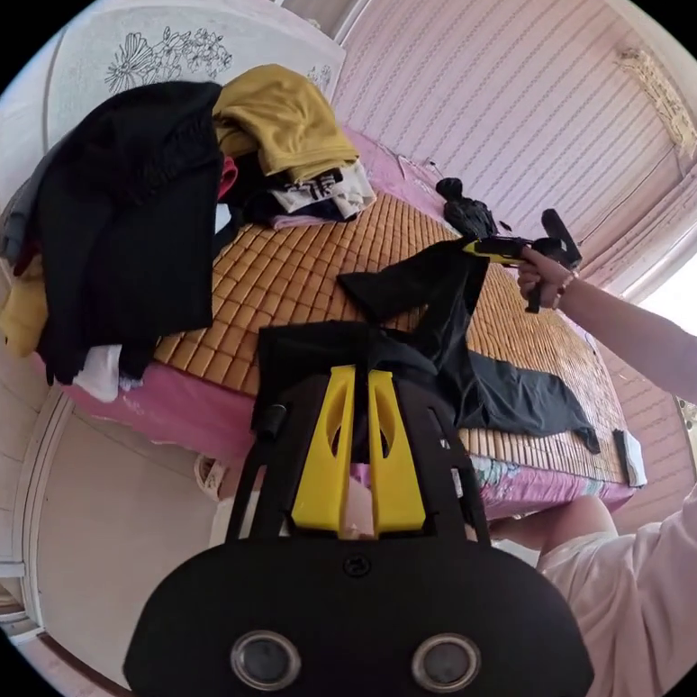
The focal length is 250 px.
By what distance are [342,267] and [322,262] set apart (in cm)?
4.0

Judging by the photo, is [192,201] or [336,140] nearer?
[192,201]

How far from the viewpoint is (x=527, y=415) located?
453 mm

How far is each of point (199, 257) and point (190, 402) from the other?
0.17 metres

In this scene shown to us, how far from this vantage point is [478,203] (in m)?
1.19

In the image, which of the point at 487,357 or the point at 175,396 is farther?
the point at 487,357

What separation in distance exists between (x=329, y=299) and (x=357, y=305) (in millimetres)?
50

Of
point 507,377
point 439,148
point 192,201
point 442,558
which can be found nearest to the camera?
point 442,558

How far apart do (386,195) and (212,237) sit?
2.482 feet

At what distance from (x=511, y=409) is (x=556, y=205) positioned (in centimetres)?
217.5

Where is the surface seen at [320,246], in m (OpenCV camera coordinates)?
(-0.059, -0.205, 0.489)

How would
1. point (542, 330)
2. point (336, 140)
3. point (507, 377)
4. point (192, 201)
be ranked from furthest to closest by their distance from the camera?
point (542, 330), point (507, 377), point (336, 140), point (192, 201)

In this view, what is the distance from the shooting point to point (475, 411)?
371 millimetres

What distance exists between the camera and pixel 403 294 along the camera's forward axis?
0.44m

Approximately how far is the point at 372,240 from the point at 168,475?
32.80 inches

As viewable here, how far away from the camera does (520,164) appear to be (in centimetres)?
134.3

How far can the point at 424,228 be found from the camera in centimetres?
77.5

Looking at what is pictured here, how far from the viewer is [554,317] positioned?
3.190 ft

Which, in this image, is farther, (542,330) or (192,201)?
(542,330)

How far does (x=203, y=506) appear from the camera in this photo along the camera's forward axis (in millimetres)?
556

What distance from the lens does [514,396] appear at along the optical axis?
46.4 cm

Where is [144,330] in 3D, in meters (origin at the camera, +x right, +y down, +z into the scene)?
(-0.211, -0.022, 0.214)

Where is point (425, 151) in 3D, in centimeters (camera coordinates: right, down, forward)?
(53.1, -145.6, 149.4)
